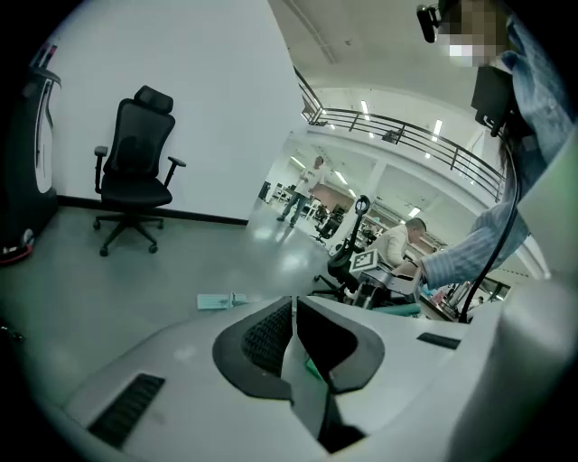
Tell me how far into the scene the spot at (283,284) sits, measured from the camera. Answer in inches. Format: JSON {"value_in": 55.0}
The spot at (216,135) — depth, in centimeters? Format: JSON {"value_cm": 117.8}
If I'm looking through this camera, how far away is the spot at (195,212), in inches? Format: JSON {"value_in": 58.8}
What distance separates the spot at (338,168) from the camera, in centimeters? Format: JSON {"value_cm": 494.2}
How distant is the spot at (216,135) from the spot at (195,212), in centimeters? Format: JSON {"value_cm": 93.8}
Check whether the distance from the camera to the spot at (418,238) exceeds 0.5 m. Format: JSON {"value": true}
